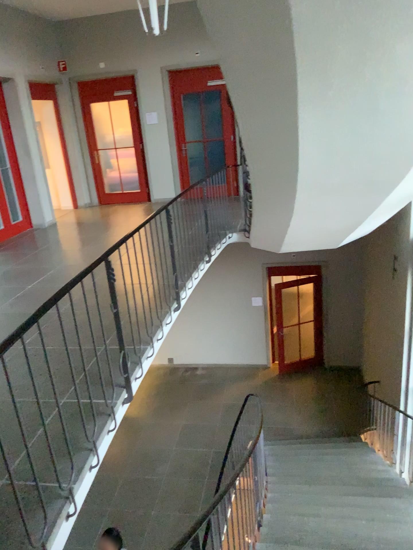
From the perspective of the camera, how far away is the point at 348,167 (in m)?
3.10

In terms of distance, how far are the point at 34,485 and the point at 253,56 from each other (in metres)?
2.26

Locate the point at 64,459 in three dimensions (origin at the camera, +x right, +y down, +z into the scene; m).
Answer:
(-0.73, 0.99, 2.37)

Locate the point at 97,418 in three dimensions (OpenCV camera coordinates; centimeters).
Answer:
(-65, 90, 275)

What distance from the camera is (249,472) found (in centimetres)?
308

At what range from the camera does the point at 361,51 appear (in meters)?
1.91

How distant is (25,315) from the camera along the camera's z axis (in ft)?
14.0

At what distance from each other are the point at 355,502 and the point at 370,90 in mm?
4034

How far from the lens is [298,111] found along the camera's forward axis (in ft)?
7.86

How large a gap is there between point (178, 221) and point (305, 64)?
8.19 ft

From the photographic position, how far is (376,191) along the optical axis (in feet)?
11.9

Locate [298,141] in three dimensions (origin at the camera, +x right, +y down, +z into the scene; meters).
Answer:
(0.56, -0.76, 2.74)

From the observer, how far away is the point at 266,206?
429 cm

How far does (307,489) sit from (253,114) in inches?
158

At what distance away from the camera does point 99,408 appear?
2.83m

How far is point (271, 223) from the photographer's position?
188 inches

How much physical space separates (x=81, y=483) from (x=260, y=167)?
2.36m
